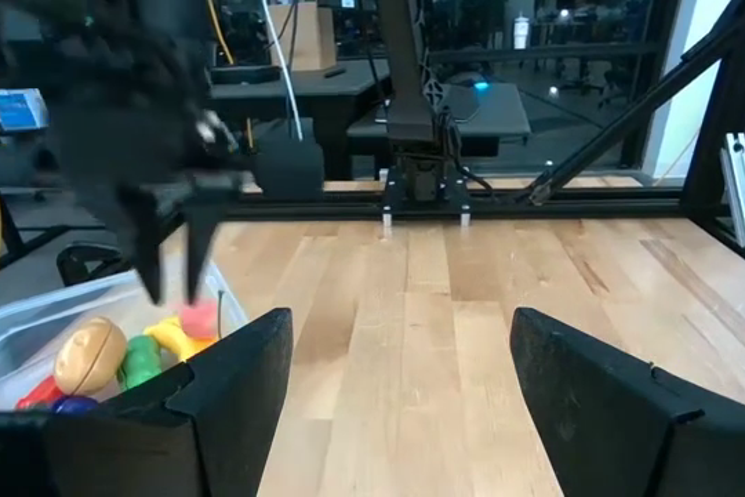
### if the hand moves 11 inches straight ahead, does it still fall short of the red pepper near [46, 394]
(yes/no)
no

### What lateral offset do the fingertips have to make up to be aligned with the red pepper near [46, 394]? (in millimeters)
left 223 millimeters

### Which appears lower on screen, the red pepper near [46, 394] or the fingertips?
the red pepper near [46, 394]

